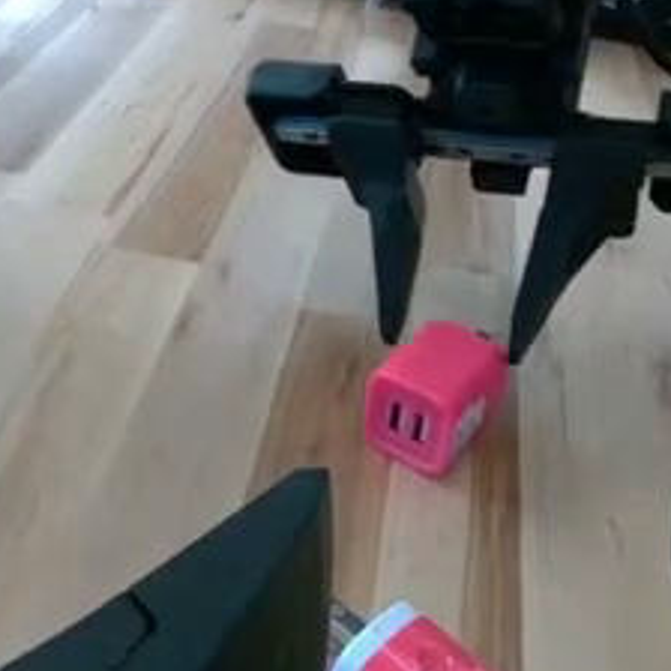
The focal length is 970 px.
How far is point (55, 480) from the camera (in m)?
0.309
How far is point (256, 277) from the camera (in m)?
0.413
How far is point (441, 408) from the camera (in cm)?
32.0
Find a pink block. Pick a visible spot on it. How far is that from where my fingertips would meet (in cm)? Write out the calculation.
Where the fingertips would meet: at (509, 534), depth ≈ 11.0 cm
Pink block: at (435, 387), depth ≈ 32.5 cm
Ahead = object depth − fingertip depth = 32.5 − 11.0 = 21.5 cm
Right of the fingertips ≈ -0.5 cm
Down from the fingertips ≈ -1.1 cm
Total distance = √(ahead² + right² + down²) = √(21.5² + (-0.5)² + (-1.1)²) = 21.5 cm
